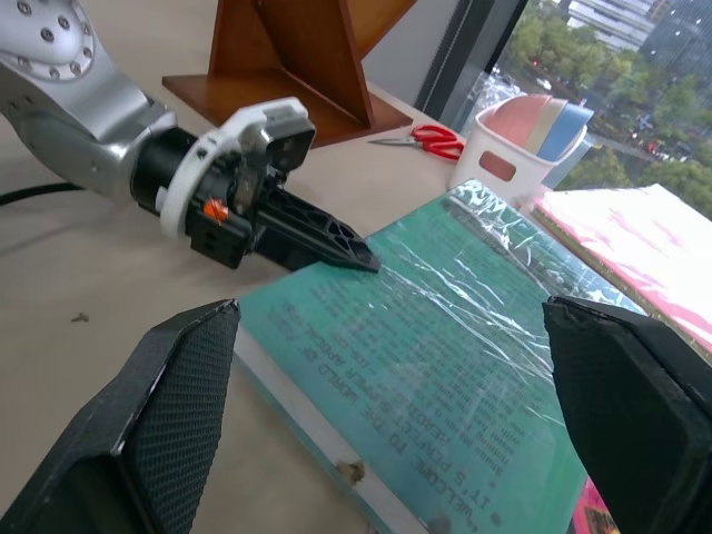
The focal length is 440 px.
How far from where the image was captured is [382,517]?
0.146 meters

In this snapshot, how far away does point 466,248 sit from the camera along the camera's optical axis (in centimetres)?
28.0

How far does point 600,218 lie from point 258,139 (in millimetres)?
349

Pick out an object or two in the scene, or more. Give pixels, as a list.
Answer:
- big window (624, 43)

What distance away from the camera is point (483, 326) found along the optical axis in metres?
0.221

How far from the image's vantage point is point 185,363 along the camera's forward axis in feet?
0.238

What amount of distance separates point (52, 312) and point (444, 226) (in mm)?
238

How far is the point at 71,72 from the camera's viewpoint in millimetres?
212

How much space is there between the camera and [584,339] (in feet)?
0.268

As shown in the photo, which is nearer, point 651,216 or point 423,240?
point 423,240

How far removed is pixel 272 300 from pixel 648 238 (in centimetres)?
38.9

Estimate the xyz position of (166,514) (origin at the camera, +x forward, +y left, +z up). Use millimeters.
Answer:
(64, 27, -36)

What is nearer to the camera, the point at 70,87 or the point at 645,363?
the point at 645,363

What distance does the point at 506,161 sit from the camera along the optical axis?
41.5 centimetres

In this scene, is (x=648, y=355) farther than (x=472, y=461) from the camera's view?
No

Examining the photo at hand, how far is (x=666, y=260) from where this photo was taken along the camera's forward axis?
0.392 m

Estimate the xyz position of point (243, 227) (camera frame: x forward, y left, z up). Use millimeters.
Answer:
(239, 58, 21)

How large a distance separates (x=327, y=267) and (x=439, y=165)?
36.3cm
